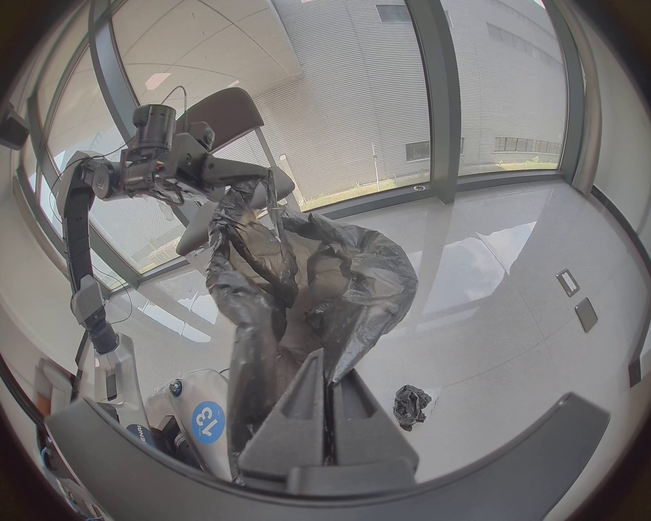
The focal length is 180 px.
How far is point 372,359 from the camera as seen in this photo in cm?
48.6

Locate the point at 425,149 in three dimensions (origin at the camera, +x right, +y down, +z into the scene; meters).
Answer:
(0.553, -0.613, 0.781)

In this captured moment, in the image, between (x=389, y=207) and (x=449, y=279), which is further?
(x=389, y=207)

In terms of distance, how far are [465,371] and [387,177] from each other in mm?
967

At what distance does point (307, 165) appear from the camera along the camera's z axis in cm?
86.1

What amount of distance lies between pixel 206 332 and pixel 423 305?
3.166 feet

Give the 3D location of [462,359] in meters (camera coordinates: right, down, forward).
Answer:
(0.405, 0.291, 0.389)

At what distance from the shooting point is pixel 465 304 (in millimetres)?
491

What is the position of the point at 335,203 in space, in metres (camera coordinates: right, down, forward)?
(0.064, -0.343, 1.020)

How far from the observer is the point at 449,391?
1.142 feet

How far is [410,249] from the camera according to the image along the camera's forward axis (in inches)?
28.23

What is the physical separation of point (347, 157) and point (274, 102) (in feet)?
1.49

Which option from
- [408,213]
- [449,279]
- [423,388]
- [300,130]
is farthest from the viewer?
[408,213]

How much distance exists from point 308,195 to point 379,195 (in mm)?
415

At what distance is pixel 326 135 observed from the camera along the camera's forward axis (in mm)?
750

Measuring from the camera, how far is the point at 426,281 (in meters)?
0.60

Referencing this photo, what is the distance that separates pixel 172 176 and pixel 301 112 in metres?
0.82

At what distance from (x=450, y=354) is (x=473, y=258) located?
0.41 meters

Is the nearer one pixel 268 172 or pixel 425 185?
pixel 268 172

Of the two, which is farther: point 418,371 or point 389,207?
point 389,207

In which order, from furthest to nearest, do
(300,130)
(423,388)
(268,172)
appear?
(300,130), (423,388), (268,172)

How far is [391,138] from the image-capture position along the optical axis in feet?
2.48

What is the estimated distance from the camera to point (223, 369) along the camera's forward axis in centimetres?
58.7
